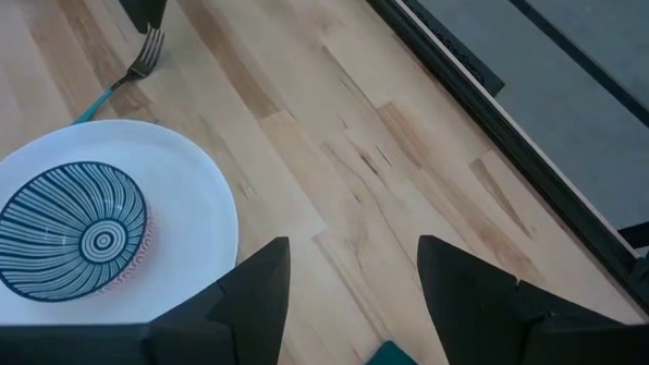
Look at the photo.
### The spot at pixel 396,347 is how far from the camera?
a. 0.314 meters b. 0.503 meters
a

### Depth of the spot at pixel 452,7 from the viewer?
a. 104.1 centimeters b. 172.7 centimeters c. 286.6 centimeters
b

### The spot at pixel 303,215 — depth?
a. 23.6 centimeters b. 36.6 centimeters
b

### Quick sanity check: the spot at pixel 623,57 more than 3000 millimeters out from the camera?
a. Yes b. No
b

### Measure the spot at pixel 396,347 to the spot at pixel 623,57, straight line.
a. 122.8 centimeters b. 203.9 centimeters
b

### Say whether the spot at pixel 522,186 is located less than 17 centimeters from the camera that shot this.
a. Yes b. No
b

